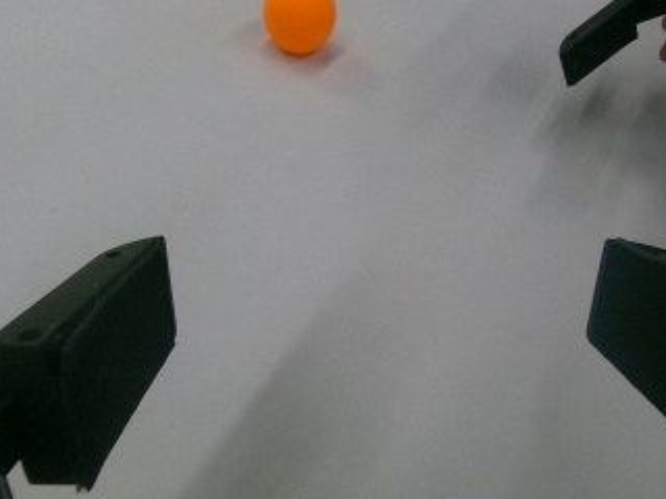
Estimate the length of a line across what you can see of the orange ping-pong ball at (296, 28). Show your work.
True size: about 3.5 cm
Edges: (267, 28), (331, 28)
Size in pixels = 331 - 267 = 64 px
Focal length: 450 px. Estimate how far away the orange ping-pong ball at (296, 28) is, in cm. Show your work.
Depth = focal length * true size / size in pixels = 450 * 3.5 / 64 = 24.6 cm
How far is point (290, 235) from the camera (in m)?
0.19
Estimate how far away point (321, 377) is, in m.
0.16
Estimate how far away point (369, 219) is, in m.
0.20
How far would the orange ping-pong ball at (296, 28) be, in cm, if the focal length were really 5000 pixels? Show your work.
Depth = focal length * true size / size in pixels = 5000 * 3.5 / 64 = 273.4 cm
